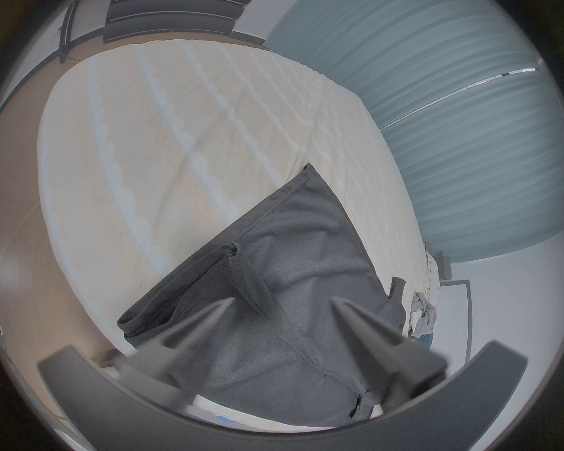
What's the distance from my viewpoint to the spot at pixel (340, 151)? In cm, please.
The photo places the spot at pixel (340, 151) at a depth of 33.0 cm.

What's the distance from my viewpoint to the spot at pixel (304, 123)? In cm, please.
The photo places the spot at pixel (304, 123) at a depth of 27.0 cm.

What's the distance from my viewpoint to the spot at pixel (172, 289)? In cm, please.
The photo places the spot at pixel (172, 289) at a depth of 9.7 cm.

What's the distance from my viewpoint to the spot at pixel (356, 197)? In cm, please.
The photo places the spot at pixel (356, 197) at a depth of 32.1 cm.

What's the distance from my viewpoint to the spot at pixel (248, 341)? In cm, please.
The photo places the spot at pixel (248, 341) at a depth of 12.1 cm.

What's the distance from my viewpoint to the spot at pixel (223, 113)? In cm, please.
The photo places the spot at pixel (223, 113) at a depth of 16.7 cm.

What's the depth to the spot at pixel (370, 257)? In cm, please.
Relative to the camera, the spot at pixel (370, 257) sits at a depth of 31.0 cm.

